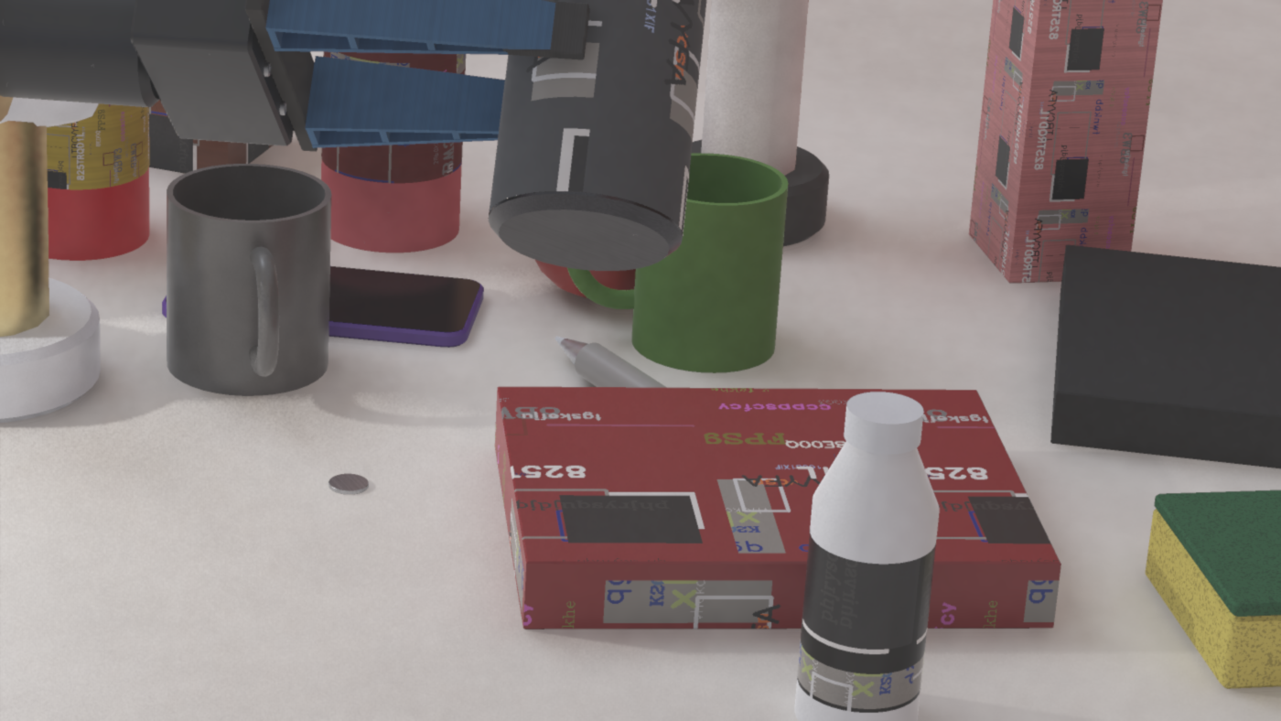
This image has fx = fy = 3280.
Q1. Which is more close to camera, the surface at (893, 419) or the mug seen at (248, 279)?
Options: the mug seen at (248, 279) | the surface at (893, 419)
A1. the surface at (893, 419)

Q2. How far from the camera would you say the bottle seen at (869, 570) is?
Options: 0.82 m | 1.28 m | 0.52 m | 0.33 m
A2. 1.28 m

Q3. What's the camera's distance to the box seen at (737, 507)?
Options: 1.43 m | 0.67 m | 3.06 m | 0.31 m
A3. 1.43 m

